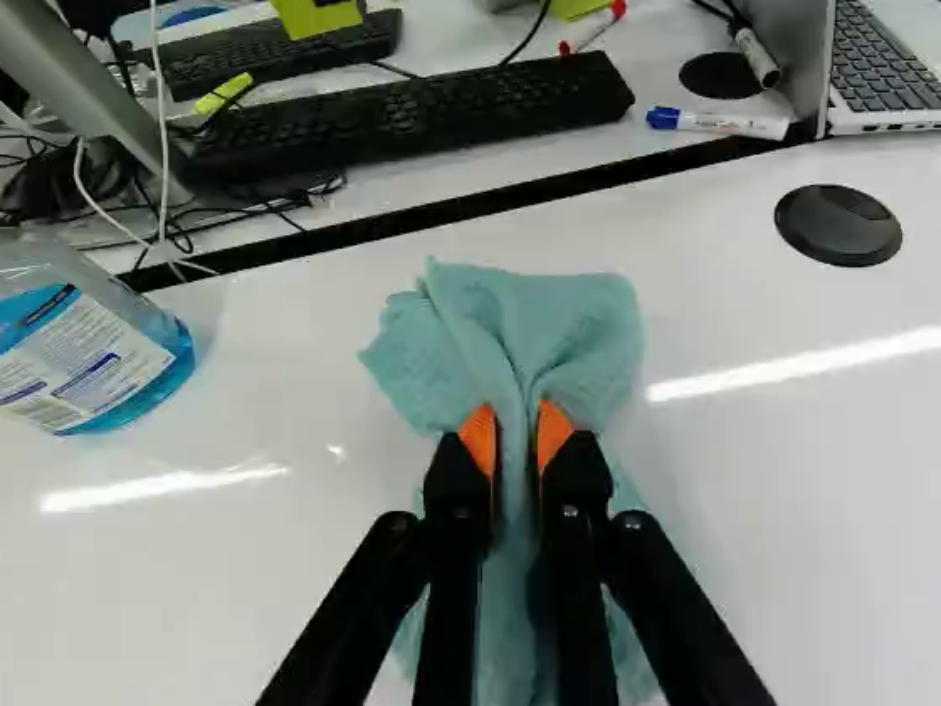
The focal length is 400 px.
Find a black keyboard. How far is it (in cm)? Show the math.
Position in the image: (417, 116)
Edge pixels: (191, 156), (622, 82)
Size in pixels = sqrt((622 - 191)**2 + (156 - 82)**2) = 437 px
Real size ~ 42.9 cm
Depth = focal length * real size / size in pixels = 400 * 42.9 / 437 = 39.3 cm
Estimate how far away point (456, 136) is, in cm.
39.1
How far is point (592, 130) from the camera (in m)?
0.397
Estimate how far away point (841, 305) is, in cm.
28.0
